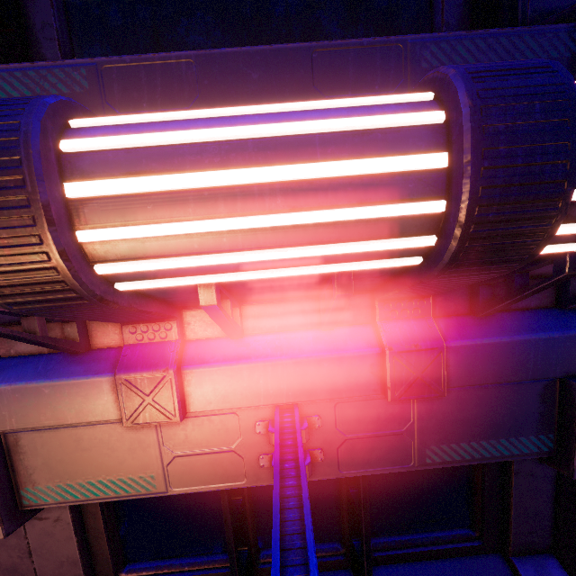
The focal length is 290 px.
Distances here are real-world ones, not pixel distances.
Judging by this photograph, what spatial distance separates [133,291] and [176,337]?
2.30ft

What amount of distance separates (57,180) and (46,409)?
72.1 inches

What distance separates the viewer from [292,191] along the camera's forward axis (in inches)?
42.6

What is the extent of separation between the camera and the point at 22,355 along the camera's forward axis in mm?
2146

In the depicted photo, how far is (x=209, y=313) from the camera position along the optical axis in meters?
1.51

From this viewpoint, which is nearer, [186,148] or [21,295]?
[186,148]

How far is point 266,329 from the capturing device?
7.15 ft

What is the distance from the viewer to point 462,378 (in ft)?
6.91

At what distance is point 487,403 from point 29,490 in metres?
3.48

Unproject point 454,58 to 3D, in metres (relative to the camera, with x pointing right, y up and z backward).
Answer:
(1.05, 1.44, -1.81)

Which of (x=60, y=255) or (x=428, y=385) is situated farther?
(x=428, y=385)

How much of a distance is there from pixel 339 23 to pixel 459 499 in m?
4.73

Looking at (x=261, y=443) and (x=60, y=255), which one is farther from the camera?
(x=261, y=443)

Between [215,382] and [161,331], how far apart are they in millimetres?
530

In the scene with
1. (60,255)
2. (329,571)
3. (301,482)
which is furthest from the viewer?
(329,571)

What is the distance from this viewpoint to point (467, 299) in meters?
2.20

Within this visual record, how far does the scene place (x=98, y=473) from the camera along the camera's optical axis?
2.14 m

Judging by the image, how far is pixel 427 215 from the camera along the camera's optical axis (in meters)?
1.14

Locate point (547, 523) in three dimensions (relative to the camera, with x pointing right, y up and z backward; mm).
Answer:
(2539, -2302, -2816)

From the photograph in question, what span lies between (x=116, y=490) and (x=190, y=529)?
1.37m

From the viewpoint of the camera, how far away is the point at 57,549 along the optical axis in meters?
2.69

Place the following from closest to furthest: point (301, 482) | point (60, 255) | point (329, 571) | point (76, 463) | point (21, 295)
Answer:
point (60, 255) → point (21, 295) → point (301, 482) → point (76, 463) → point (329, 571)

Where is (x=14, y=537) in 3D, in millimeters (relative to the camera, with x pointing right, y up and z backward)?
(-2517, -2302, -2654)
